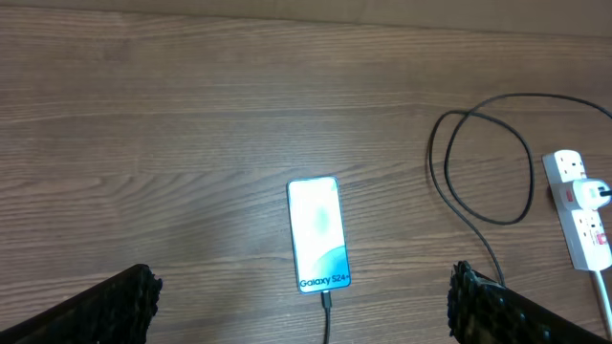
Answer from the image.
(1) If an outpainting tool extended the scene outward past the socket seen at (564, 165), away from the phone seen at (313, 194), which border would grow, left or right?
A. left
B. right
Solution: B.
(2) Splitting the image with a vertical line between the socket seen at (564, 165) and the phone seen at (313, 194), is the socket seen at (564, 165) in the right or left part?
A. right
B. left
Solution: A.
